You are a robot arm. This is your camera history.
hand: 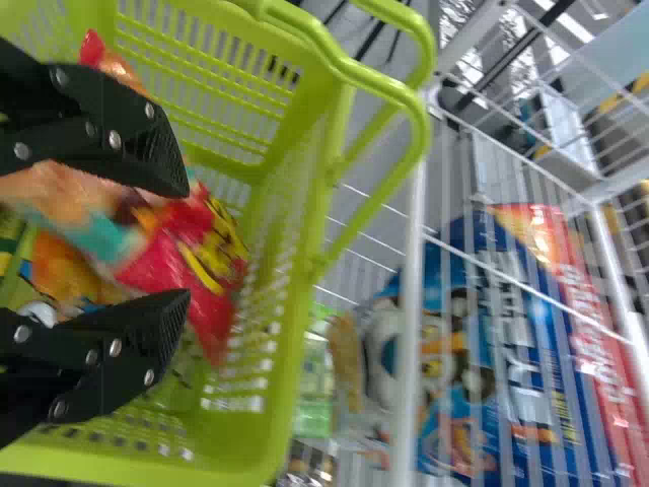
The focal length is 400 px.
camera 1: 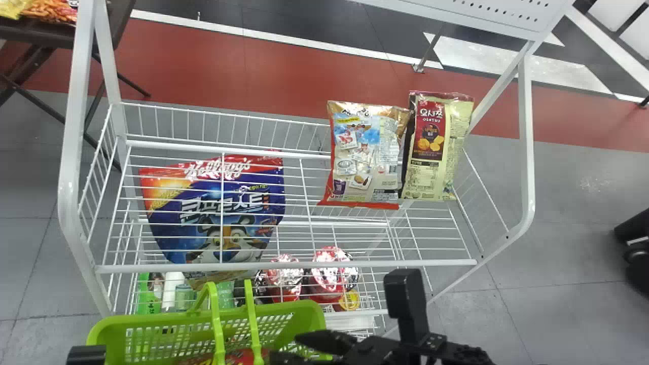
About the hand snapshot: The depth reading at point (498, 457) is 32.8 centimetres.
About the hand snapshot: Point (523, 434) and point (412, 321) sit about 17.4 centimetres from each other.
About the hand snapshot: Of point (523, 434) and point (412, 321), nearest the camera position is point (412, 321).
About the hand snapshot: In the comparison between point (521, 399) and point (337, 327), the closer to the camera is point (521, 399).
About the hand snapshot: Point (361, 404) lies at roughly 44.0 centimetres from the camera.
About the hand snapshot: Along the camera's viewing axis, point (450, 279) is 41.8 centimetres out.
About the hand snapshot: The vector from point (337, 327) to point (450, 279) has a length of 17.2 centimetres.
